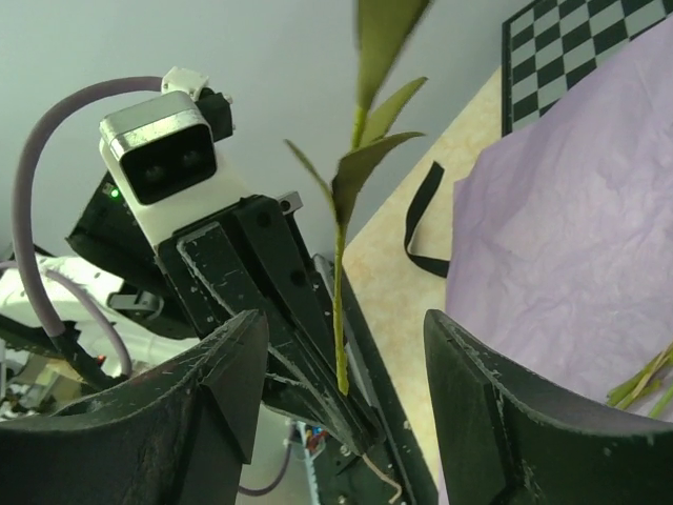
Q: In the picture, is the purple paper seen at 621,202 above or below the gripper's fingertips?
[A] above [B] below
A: A
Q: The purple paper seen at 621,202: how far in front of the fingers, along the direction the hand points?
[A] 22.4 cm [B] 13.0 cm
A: A
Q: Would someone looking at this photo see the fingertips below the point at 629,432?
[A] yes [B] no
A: B
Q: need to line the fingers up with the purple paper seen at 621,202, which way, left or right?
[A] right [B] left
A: A
